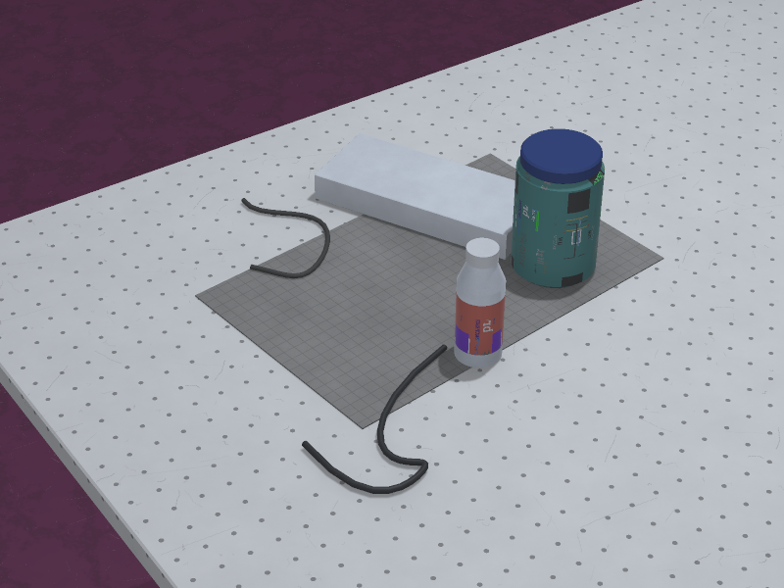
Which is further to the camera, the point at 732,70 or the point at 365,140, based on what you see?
the point at 732,70

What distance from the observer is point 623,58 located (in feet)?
6.766

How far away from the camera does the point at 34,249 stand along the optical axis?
68.74 inches

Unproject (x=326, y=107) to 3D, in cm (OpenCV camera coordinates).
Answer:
(-14.1, -40.4, 370.0)

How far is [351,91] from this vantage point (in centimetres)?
375.3

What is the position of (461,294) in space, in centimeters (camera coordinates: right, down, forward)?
(6.3, 0.0, 155.7)

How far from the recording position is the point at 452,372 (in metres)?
1.591

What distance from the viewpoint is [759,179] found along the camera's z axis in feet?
6.080

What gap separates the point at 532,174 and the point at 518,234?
75 mm

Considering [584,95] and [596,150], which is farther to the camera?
[584,95]

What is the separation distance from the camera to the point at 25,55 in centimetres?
387.5

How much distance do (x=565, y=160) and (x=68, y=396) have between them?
0.515m

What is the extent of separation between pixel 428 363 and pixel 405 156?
31.5 centimetres

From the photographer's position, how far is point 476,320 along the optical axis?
156.3cm

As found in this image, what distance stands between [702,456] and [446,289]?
1.063 ft

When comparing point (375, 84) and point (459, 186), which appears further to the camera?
point (375, 84)

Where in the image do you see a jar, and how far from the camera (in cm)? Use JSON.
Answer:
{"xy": [557, 208], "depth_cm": 163.0}

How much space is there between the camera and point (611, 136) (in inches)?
75.65
